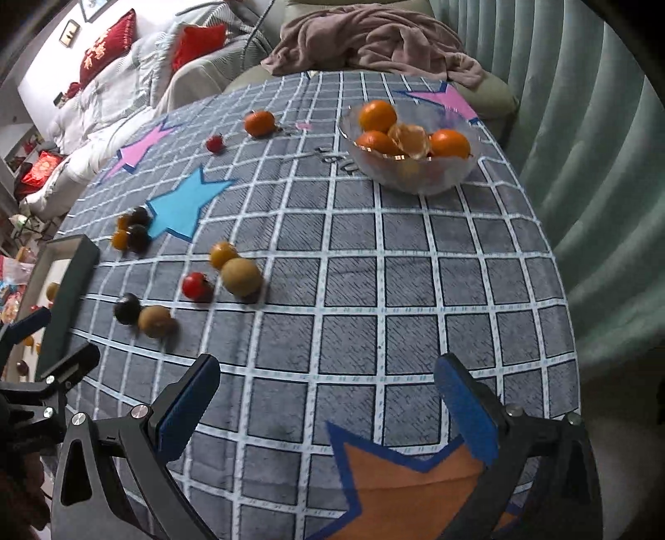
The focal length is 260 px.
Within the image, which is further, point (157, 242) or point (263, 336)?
point (157, 242)

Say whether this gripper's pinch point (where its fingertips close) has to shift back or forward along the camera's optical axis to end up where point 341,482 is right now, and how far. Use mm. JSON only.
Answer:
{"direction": "back", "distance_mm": 18}

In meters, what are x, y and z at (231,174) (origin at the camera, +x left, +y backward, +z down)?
(0.103, -0.246, -0.119)

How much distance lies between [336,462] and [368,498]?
1.18 inches

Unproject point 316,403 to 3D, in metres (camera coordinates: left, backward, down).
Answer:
(0.006, -0.135, 0.069)

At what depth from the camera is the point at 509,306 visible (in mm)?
145

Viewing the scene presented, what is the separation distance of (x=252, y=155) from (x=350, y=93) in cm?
21.1

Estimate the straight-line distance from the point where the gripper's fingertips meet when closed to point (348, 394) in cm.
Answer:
3.0

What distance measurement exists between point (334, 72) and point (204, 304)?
1.608 feet

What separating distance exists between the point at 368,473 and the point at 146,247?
27.2cm

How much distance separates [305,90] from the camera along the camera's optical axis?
1.146 feet

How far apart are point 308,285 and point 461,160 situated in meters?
0.145

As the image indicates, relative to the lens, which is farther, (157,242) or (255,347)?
(157,242)

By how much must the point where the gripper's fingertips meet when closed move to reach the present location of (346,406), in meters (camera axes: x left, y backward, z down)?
(-0.010, -0.004, 0.033)

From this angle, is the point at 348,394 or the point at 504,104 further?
the point at 504,104

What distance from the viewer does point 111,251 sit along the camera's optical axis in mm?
224

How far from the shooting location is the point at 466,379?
0.269 feet

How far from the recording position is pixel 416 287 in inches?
6.38

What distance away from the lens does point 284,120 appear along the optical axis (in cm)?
29.4

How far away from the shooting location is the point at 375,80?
35.0cm

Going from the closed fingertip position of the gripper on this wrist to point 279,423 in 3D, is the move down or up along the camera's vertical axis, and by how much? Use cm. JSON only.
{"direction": "down", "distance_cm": 4.4}

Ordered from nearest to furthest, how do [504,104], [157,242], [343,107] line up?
[157,242]
[343,107]
[504,104]

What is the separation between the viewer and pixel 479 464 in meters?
0.102

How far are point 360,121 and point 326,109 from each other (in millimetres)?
144

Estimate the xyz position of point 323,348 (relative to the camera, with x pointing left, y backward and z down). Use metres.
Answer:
(0.002, -0.151, 0.039)

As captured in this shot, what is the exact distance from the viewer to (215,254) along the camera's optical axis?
17.3cm

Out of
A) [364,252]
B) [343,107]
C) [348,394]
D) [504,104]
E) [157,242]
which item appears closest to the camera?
[348,394]
